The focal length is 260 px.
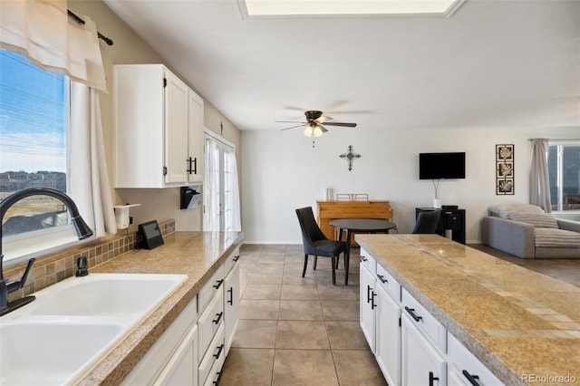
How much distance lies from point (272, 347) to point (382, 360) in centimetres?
89

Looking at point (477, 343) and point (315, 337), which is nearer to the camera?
point (477, 343)

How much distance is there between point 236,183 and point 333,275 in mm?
2510

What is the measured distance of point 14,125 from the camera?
1.11 m

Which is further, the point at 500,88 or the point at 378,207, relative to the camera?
the point at 378,207

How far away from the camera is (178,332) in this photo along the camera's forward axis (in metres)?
1.03

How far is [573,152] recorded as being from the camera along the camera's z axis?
5250 millimetres

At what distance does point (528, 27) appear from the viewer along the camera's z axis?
185 cm

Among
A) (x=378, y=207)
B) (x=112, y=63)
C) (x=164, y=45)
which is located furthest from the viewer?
(x=378, y=207)

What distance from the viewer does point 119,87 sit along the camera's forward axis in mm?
1619

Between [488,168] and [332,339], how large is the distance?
203 inches

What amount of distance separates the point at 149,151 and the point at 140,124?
0.18 metres

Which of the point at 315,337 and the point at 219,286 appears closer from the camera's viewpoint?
the point at 219,286

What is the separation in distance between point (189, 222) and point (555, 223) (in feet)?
20.2

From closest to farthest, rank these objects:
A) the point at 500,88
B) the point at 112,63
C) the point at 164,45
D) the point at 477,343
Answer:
the point at 477,343 < the point at 112,63 < the point at 164,45 < the point at 500,88

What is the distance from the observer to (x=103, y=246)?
150 cm

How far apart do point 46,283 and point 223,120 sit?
3.36 metres

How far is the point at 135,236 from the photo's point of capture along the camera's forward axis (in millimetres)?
1797

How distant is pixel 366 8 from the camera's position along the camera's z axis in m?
1.71

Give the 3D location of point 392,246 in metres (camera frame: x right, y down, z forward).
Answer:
(0.74, 0.39, 1.88)

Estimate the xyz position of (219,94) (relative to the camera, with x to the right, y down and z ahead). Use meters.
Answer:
(-0.85, -1.19, 3.16)

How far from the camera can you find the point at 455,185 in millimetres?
5383

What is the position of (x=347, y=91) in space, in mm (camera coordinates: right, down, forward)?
(683, -1199, 3096)
